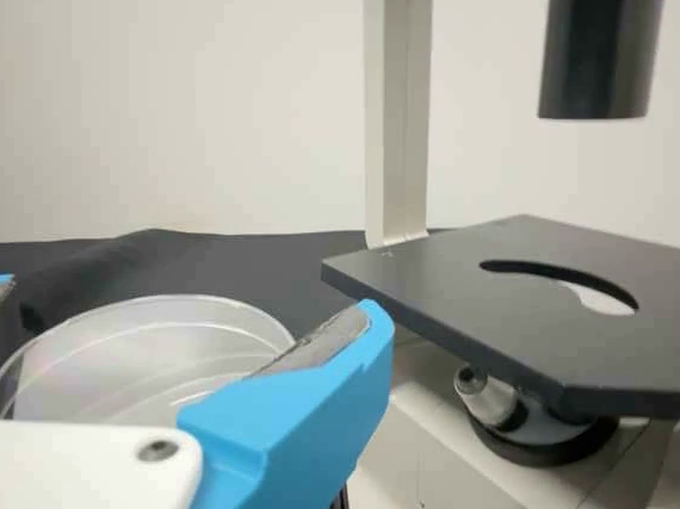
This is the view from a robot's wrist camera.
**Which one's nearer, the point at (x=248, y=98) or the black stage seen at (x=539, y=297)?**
The black stage seen at (x=539, y=297)

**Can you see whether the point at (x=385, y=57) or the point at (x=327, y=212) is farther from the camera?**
The point at (x=327, y=212)

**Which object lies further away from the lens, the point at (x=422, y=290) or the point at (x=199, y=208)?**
The point at (x=199, y=208)

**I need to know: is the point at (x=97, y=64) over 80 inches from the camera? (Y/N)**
N

